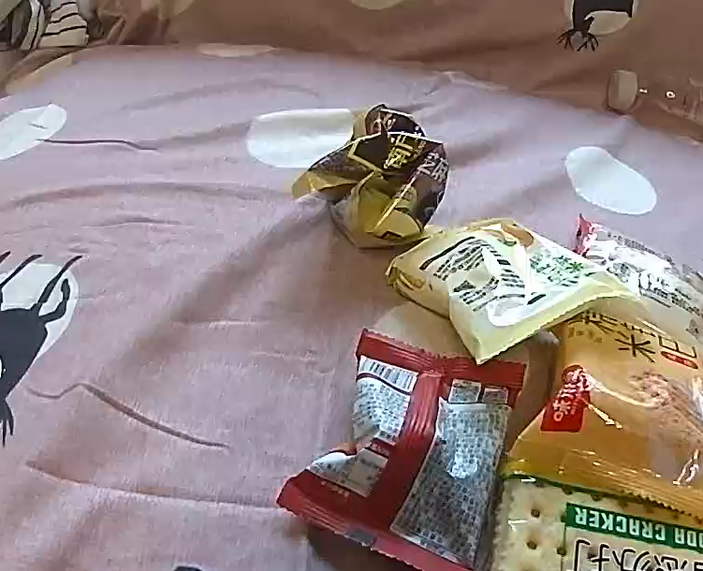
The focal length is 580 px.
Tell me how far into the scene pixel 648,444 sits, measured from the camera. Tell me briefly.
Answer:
Pixel 648,444 is at a depth of 16.0 centimetres.
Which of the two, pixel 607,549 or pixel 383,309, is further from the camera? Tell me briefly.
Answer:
Between pixel 607,549 and pixel 383,309, the object deeper in the scene is pixel 383,309.
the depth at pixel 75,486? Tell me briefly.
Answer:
In this image, the depth of pixel 75,486 is roughly 16.7 centimetres.
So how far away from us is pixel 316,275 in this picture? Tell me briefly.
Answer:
From the lens, pixel 316,275 is about 24.8 centimetres away.
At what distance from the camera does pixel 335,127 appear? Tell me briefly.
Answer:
The depth of pixel 335,127 is 33.8 centimetres.
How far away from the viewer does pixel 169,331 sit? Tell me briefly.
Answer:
In this image, the depth of pixel 169,331 is roughly 21.7 centimetres.
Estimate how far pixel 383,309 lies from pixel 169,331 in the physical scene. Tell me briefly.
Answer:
The straight-line distance between pixel 169,331 and pixel 383,309 is 8.7 centimetres.
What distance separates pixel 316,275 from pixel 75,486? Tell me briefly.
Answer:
The vector from pixel 316,275 to pixel 75,486 has a length of 13.0 centimetres.
